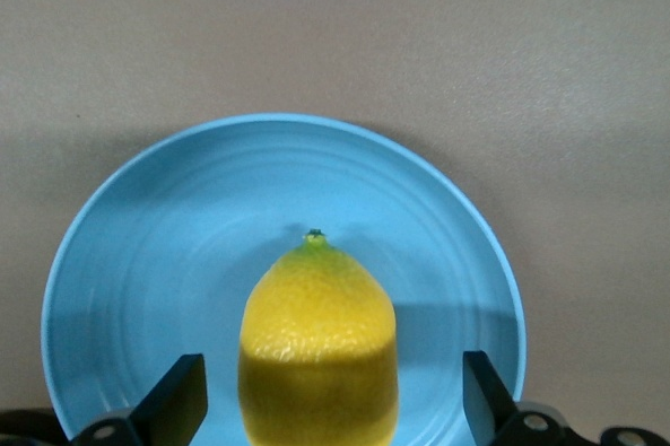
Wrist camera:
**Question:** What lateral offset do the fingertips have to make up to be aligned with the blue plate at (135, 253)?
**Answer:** 0.084 m left.

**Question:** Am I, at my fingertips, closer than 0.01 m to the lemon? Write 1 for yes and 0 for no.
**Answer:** 0

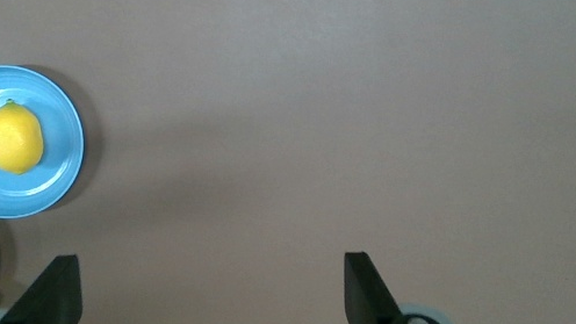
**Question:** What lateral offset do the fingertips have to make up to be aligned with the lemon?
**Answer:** 0.256 m left.

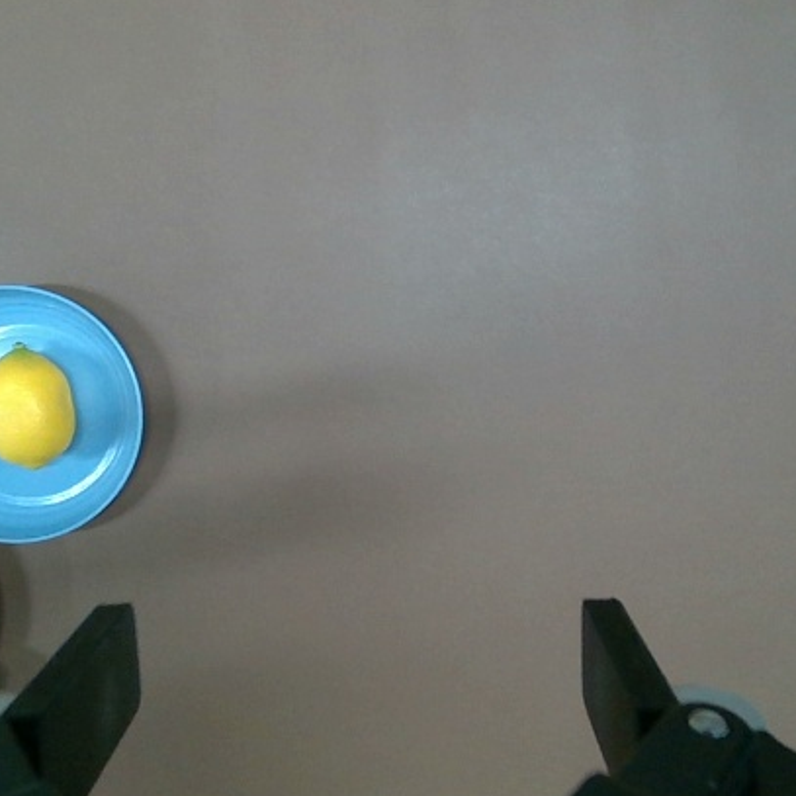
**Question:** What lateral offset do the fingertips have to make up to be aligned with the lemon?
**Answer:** 0.256 m left.

